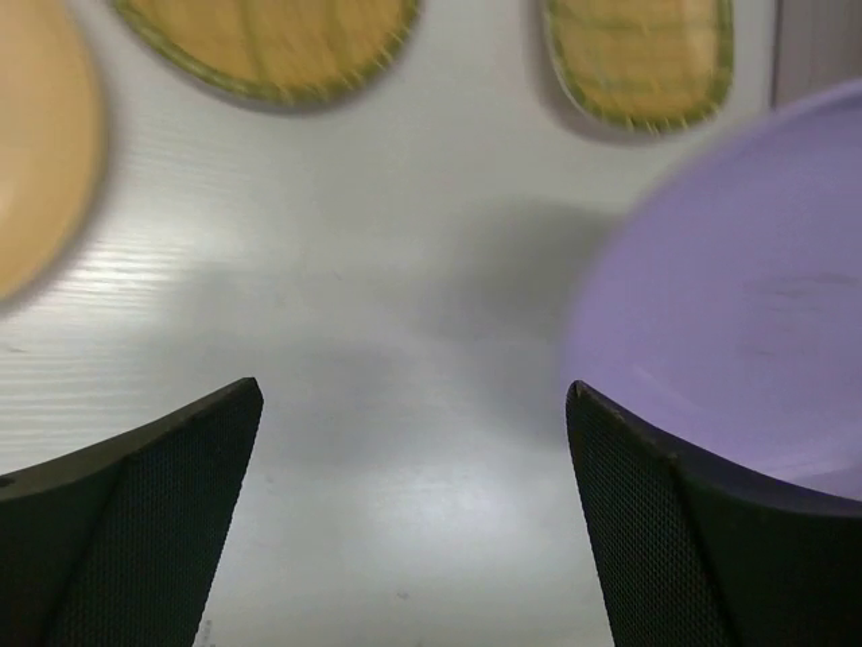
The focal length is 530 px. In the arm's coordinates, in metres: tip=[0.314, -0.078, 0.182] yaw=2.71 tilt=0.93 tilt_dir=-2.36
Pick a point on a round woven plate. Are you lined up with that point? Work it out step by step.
Round woven plate: pixel (291, 53)
Spot straight below the gripper: (294, 347)
Offset right in the image ≈ -0.006 m
Offset up in the image ≈ 0.160 m
Image right, in the arm's axes = (cos(yaw), sin(yaw)) = (cos(2.71), sin(2.71)) = (-0.908, 0.418)
Image up, in the arm's axes = (-sin(yaw), cos(yaw)) = (-0.418, -0.908)
Move = offset right × image right + offset up × image up = -0.006 × (-0.908, 0.418) + 0.160 × (-0.418, -0.908) = (-0.061, -0.148) m
New position = tip + move = (0.314, -0.078) + (-0.061, -0.148) = (0.253, -0.226) m
Distance to move = √((-0.061)² + (-0.148)²) = 0.160 m
Lined up (within 0.02 m)? 0.160 ≥ 0.02, so no
